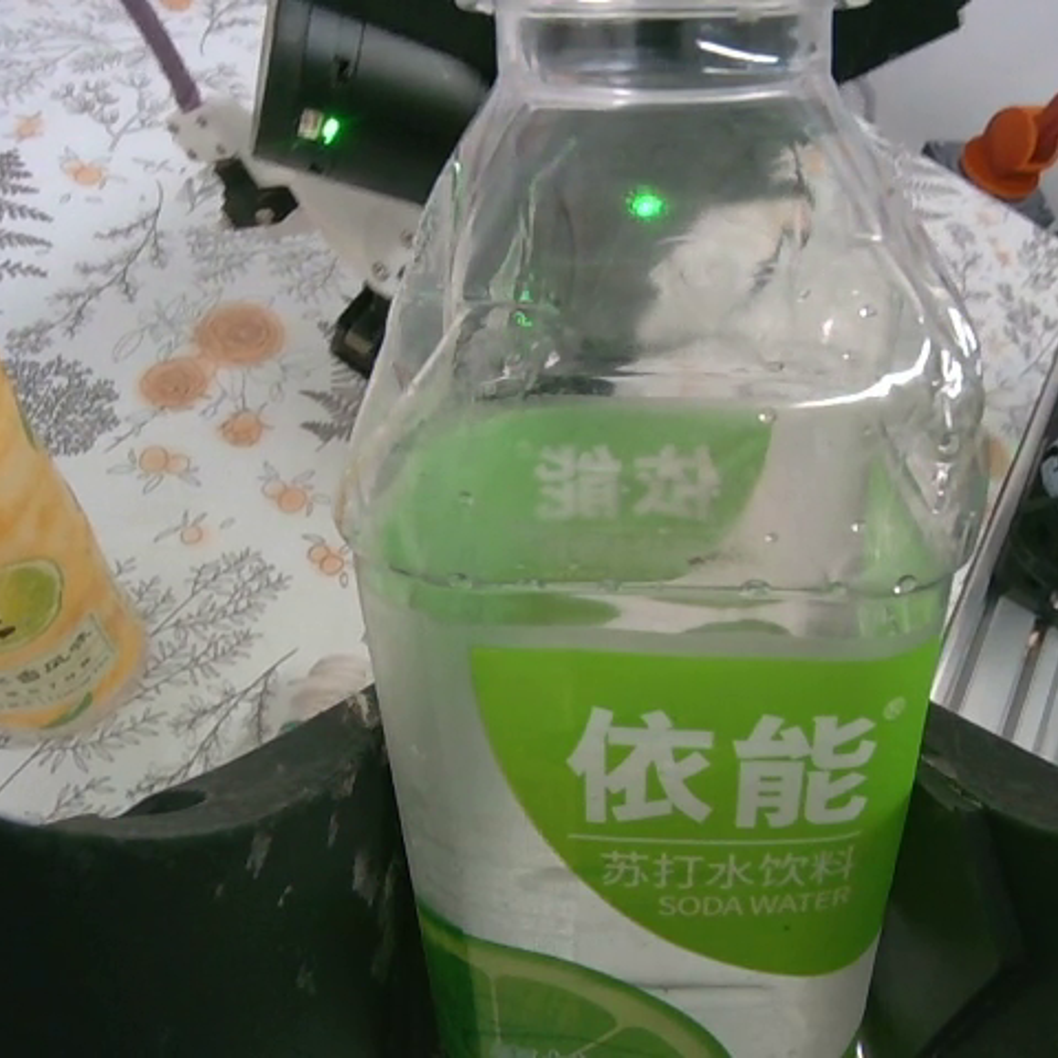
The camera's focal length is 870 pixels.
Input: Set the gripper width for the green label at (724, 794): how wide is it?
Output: approximately 1.4 inches
